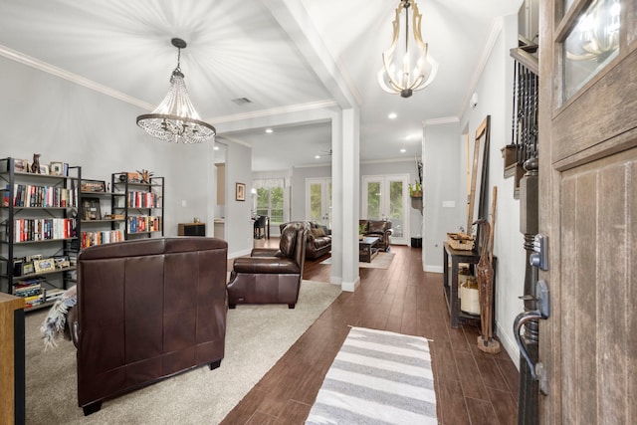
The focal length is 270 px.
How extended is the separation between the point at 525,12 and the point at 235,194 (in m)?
5.62

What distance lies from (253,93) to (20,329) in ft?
11.7

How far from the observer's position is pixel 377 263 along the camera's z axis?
219 inches

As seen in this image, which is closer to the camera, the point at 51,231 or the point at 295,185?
the point at 51,231

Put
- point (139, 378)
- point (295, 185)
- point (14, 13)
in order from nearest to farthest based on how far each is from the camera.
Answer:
point (139, 378)
point (14, 13)
point (295, 185)

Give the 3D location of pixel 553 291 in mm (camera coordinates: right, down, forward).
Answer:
(565, 189, 643)

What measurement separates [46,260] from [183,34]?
113 inches

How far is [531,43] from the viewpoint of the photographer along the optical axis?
1.62m

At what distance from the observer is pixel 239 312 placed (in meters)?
2.85

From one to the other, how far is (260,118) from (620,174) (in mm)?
4551

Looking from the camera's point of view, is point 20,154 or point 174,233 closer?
point 20,154

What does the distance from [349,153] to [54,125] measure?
12.0 ft

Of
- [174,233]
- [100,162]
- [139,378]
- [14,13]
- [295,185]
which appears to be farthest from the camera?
[295,185]

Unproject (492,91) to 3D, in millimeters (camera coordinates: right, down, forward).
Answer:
(1665, -1164, 2566)

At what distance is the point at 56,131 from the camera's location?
3258 mm

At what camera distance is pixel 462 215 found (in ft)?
14.4

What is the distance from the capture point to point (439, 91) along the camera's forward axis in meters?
3.65

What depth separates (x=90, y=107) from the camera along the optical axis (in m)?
3.58

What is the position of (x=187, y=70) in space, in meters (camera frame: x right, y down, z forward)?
(-1.59, -1.72, 3.24)

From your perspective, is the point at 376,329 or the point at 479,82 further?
the point at 479,82

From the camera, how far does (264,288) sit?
2.93m

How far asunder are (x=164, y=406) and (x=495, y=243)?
9.11 feet

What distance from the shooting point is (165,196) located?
4.58 metres
